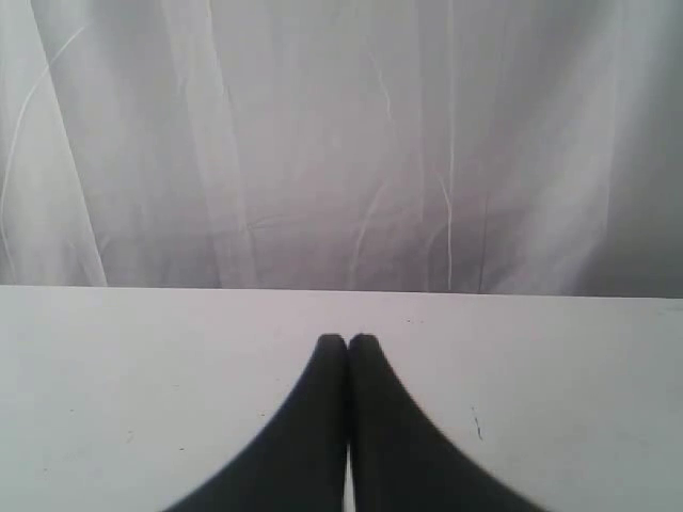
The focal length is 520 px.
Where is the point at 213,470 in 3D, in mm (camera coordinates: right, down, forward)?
(-110, 208, 463)

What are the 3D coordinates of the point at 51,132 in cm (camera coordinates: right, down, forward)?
(-43.4, -15.0, 79.8)

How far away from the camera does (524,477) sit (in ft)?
1.466

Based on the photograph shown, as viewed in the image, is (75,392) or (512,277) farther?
(512,277)

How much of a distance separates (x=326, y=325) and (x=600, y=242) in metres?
0.401

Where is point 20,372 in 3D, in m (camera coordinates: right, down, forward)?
(-0.366, 0.161, 0.609)

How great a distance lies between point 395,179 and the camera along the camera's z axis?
29.62 inches

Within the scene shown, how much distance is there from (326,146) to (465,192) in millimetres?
208

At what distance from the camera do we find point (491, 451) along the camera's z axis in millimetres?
473

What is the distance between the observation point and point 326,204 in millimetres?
783

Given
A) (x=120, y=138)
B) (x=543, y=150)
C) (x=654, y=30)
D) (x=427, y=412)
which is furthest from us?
(x=120, y=138)

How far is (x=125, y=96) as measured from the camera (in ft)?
2.488

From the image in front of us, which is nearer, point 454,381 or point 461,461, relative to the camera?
point 461,461

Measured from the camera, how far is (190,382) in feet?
1.907

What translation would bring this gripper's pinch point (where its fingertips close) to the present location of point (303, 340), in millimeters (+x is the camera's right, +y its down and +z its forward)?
(-47, 102, 529)

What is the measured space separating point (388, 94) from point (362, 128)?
59 millimetres

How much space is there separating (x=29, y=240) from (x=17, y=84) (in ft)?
0.847

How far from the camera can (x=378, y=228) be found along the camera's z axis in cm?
78.7

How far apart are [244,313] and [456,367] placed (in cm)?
29.3

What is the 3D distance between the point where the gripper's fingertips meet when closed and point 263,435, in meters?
0.044

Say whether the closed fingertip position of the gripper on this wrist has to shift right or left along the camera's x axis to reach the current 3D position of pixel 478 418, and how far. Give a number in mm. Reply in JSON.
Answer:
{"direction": "right", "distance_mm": 132}

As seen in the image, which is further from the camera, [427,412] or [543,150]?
[543,150]

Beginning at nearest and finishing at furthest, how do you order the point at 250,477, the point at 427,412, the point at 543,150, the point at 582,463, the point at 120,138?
the point at 250,477
the point at 582,463
the point at 427,412
the point at 543,150
the point at 120,138

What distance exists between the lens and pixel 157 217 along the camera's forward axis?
0.834 m

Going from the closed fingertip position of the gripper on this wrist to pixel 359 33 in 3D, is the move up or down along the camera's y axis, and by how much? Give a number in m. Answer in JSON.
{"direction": "up", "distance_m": 0.287}

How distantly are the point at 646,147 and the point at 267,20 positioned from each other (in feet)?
1.679

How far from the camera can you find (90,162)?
2.660ft
